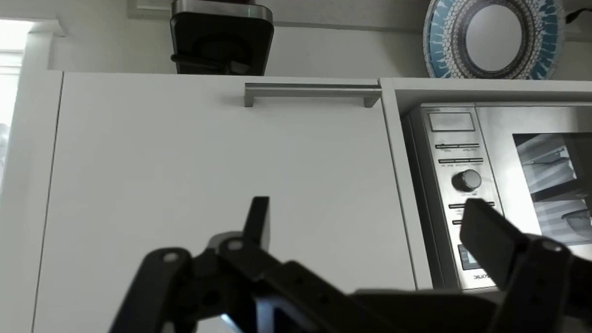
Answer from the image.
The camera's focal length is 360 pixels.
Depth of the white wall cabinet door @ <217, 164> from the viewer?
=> 16.9in.
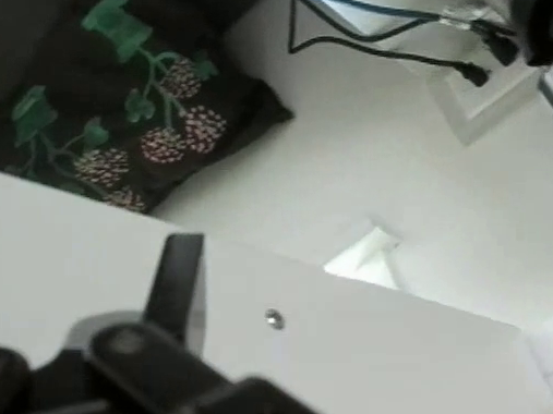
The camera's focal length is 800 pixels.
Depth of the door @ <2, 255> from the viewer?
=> 10.2in.
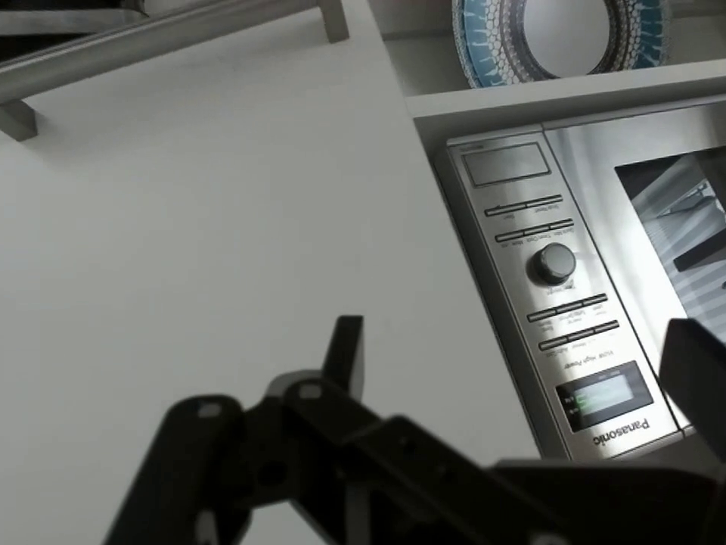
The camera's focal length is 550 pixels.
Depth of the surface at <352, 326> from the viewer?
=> 5.7in.
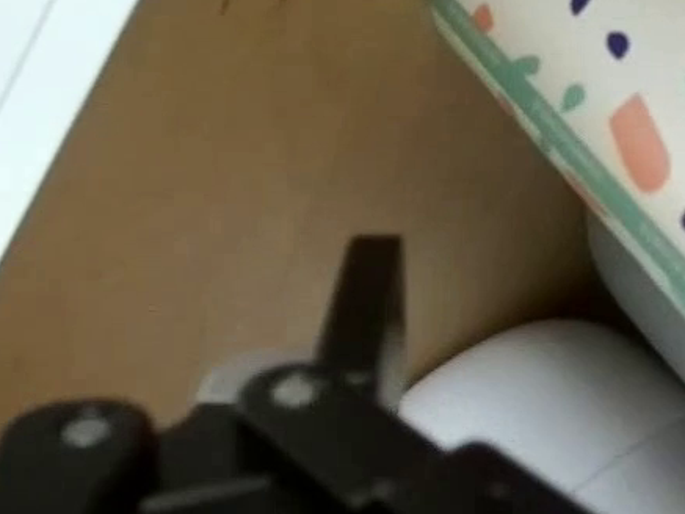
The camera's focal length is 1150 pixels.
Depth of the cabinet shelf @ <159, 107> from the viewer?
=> 8.9in.
